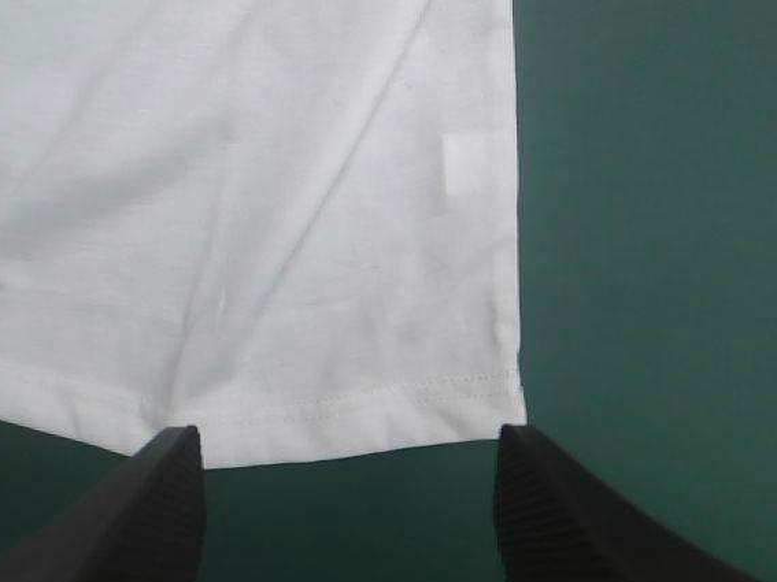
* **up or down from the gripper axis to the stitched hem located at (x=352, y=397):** Down.
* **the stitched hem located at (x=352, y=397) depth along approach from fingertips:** 11 cm.
